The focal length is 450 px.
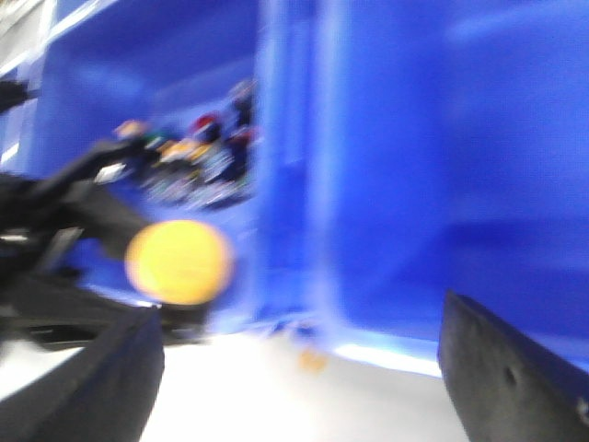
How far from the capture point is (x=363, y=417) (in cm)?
37.5

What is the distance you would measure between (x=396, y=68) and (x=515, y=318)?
0.617ft

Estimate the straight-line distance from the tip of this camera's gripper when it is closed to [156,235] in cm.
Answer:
9.8

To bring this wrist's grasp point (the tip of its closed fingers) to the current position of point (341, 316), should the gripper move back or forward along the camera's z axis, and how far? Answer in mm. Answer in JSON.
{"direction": "forward", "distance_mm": 99}

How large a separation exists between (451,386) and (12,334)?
206 millimetres

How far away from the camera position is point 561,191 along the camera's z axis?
311mm

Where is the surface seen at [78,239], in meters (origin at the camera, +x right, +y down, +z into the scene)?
(-0.112, 0.014, 0.231)

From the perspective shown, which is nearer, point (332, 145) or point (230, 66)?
point (332, 145)

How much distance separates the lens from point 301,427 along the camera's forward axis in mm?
412

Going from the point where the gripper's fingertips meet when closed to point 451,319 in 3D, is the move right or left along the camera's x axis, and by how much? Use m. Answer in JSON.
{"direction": "right", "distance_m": 0.036}

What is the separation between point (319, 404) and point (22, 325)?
27.1 cm

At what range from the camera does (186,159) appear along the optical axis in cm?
56.5

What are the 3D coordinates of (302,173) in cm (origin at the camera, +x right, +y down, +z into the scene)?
(0.3, -2.5, 29.9)

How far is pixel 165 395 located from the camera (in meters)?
0.549

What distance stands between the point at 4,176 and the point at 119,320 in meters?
0.168

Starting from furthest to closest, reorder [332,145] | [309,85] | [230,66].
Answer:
[230,66] > [309,85] > [332,145]

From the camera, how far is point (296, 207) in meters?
0.295

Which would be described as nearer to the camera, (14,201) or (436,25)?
(14,201)

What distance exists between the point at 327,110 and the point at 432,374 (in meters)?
0.139

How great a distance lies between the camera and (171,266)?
0.187 meters

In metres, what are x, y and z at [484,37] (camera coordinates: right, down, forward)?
(0.153, -0.143, 0.374)

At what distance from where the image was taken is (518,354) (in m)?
0.084

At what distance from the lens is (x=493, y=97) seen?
0.358 m

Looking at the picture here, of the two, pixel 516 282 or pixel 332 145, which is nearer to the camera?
pixel 332 145

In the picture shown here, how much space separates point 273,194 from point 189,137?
339 mm

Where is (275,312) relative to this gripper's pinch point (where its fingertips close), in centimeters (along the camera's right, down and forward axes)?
(-1.5, 3.1, 16.1)

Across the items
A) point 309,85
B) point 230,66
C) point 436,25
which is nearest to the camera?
point 309,85
